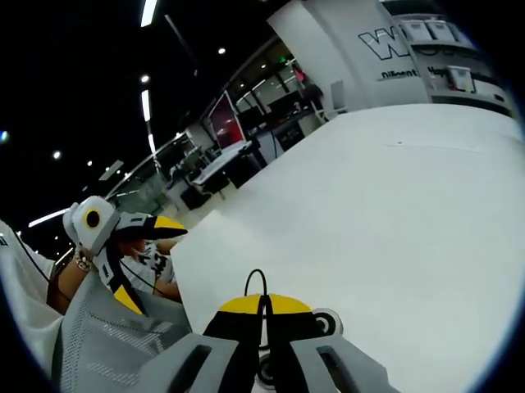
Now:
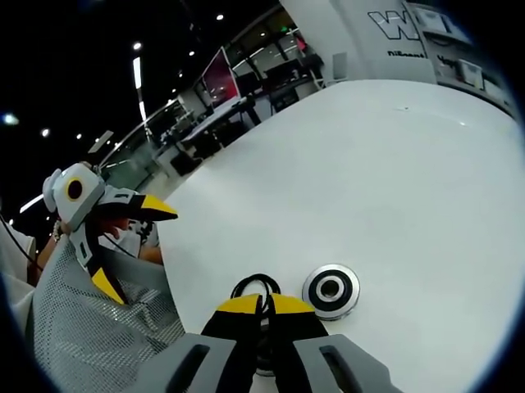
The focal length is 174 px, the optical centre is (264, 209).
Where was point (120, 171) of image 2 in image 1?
[129, 201]
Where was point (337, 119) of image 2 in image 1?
[334, 164]
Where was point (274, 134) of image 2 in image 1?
[277, 180]
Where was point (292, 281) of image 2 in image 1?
hidden
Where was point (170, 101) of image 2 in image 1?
[178, 134]
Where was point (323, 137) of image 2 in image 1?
[320, 186]
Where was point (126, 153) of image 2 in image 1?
[136, 183]
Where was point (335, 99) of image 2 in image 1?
[334, 138]
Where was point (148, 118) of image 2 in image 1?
[157, 150]
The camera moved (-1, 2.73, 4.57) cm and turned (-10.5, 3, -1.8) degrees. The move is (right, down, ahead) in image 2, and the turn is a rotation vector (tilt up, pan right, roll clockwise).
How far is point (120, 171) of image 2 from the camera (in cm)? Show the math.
Same point in image 1: (129, 201)
Lens distortion: too large to triangulate
Estimated depth ~ 355.6 cm
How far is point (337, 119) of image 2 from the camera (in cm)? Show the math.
Same point in image 1: (334, 164)
Lens distortion: too large to triangulate
Estimated depth ~ 34.8 cm
